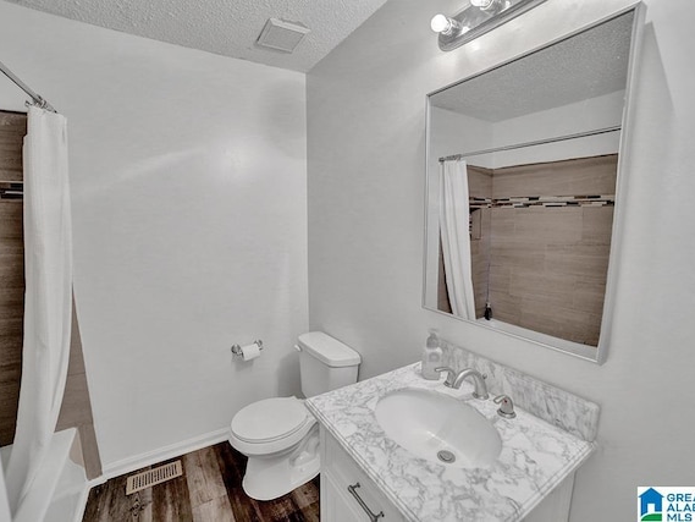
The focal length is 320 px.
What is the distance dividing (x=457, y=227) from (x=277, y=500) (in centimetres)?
162

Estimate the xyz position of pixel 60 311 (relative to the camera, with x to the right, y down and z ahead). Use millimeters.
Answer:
(-1205, 210, 1318)

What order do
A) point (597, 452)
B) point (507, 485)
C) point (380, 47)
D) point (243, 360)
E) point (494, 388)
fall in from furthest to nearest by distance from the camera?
1. point (243, 360)
2. point (380, 47)
3. point (494, 388)
4. point (597, 452)
5. point (507, 485)

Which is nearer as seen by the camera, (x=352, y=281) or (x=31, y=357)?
(x=31, y=357)

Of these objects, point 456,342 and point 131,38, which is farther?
point 131,38

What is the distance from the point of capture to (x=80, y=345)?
1.64 metres

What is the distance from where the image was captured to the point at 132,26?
156cm

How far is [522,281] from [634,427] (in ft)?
1.46

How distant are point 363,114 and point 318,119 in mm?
481

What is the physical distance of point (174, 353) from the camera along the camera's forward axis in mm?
1897

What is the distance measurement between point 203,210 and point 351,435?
60.0 inches

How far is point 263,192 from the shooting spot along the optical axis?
2.05 metres

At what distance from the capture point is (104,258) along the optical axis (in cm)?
166

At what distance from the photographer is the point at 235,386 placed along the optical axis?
2117 millimetres

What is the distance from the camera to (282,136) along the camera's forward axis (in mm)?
2076

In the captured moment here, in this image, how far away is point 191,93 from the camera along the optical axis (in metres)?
1.79

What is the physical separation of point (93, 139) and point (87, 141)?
1.1 inches

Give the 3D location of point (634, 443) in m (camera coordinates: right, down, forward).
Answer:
(0.73, 0.46, 0.84)

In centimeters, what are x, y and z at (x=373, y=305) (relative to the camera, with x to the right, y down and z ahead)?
(13, 23, 168)

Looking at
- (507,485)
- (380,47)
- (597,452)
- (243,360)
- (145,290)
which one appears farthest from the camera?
(243,360)

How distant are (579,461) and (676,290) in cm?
48

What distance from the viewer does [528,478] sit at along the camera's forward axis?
776mm

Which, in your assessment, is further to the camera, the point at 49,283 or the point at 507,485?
the point at 49,283
